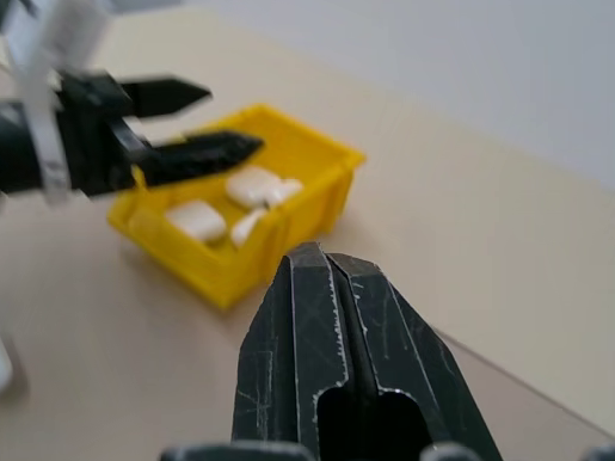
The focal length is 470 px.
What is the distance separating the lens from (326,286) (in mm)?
73

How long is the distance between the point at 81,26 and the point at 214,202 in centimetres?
20.6

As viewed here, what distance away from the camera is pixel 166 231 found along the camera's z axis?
0.32m

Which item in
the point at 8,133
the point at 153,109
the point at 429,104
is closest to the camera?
the point at 8,133

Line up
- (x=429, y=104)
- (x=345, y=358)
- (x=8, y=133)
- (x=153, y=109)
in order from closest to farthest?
1. (x=345, y=358)
2. (x=8, y=133)
3. (x=153, y=109)
4. (x=429, y=104)

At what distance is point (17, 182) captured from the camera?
0.800ft

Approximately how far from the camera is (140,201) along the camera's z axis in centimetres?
33.5

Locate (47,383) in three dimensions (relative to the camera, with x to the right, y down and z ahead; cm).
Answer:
(-15.6, 9.2, 27.3)

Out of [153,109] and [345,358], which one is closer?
[345,358]

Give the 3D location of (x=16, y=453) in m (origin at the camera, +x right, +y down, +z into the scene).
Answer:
(-0.155, 0.119, 0.241)

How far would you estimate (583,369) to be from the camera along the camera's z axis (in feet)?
1.24

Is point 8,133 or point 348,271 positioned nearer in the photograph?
point 348,271

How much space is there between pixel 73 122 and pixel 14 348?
14.9 cm

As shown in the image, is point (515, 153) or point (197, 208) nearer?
point (197, 208)

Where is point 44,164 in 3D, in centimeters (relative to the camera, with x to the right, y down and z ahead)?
(-13.7, -3.5, 23.9)

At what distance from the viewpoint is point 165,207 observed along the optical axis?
35.9cm

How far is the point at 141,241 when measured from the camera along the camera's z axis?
1.104 feet

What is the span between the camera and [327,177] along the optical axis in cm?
36.9

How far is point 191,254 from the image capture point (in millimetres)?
316

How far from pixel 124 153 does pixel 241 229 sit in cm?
13.4

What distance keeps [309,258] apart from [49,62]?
206 millimetres

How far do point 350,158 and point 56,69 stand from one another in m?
0.23

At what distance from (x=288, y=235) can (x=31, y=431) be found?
0.20 meters
